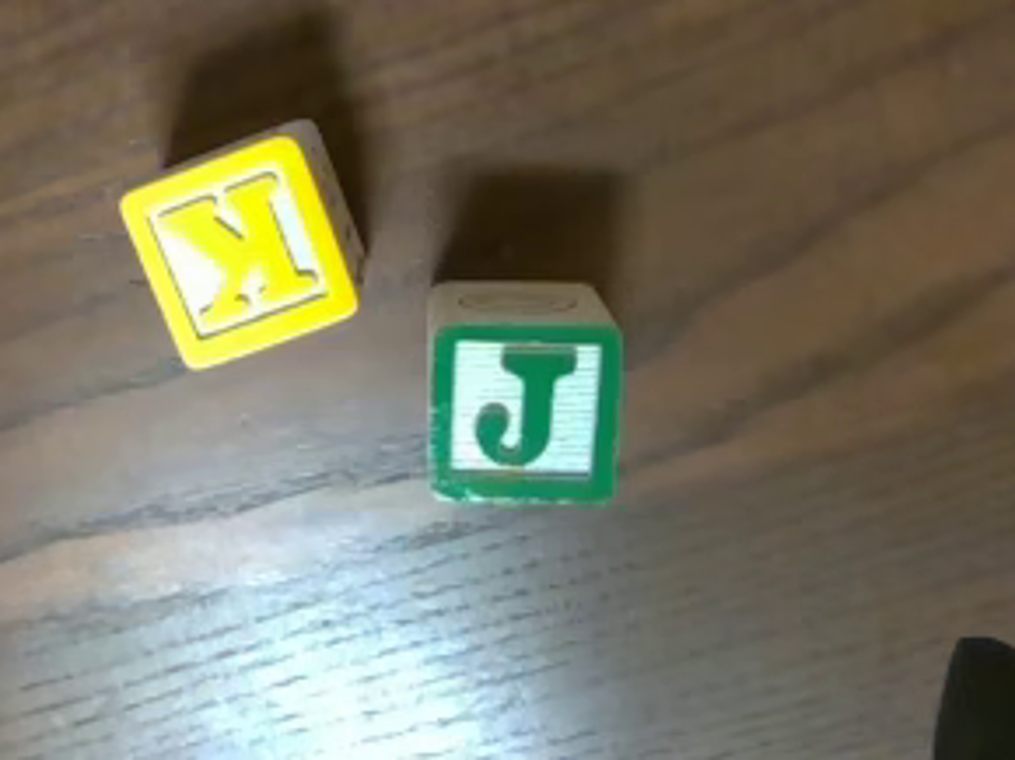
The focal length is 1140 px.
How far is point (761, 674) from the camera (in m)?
0.23
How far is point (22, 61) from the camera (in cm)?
20.1
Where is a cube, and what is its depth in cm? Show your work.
Location: (239, 222)
Edges: (153, 284), (346, 209)
Apparent span = sqrt((346 - 153)^2 + (284 - 209)^2) = 207 px
Real span: about 3.3 cm
Depth = focal length * real span / apparent span = 1140 * 3.3 / 207 = 18.2 cm
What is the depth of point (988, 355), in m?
0.20
